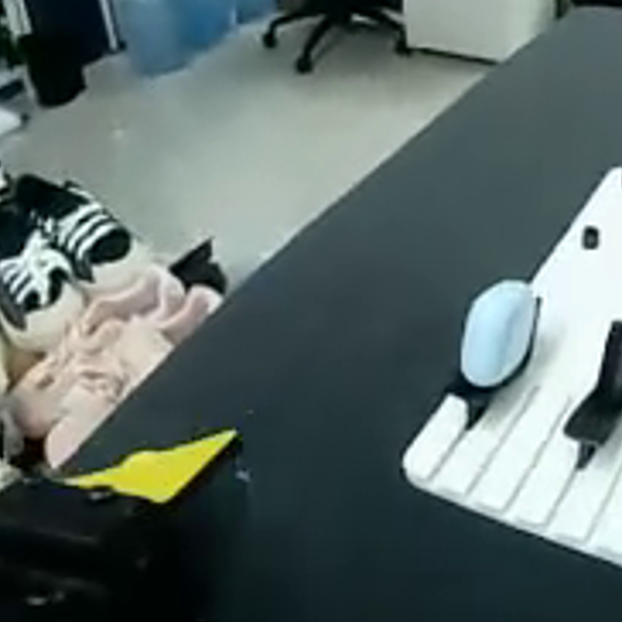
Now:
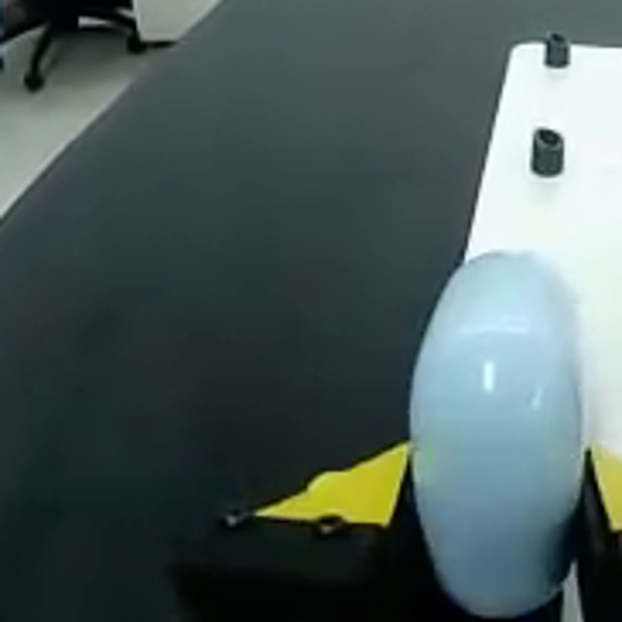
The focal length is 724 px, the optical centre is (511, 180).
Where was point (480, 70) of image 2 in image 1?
[584, 181]
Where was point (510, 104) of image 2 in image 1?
[591, 205]
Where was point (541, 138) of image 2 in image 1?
[588, 231]
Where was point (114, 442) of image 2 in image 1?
[364, 320]
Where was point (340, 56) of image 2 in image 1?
[518, 154]
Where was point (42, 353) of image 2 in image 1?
[337, 281]
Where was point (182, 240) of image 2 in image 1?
[412, 244]
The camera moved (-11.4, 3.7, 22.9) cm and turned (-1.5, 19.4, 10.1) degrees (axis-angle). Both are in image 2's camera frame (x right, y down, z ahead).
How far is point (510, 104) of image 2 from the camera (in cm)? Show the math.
Match in image 1: (591, 205)
Lens distortion: small
Without the rotation = (591, 205) rotated by (1.5, -19.4, -10.1) degrees = (345, 194)
Disparity in x = 345 - 510 = -165 px
Pixels from centre = 345 - 511 = -166 px
Depth = (focal length × move right - pixels from centre × move ahead) / disparity = (724 × (-11.4) - (-166) × 22.9) / (-165) = (-8253.6 - (-3801.4)) / (-165) = -4452.2 / (-165) = 27.0 cm
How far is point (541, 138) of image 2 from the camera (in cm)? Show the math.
Match in image 1: (588, 231)
Lens distortion: small
Without the rotation = (588, 231) rotated by (1.5, -19.4, -10.1) degrees = (347, 220)
Disparity in x = 347 - 541 = -194 px
Pixels from centre = 347 - 511 = -164 px
Depth = (focal length × move right - pixels from centre × move ahead) / disparity = (724 × (-11.4) - (-164) × 22.9) / (-194) = (-8253.6 - (-3755.6)) / (-194) = -4498 / (-194) = 23.2 cm
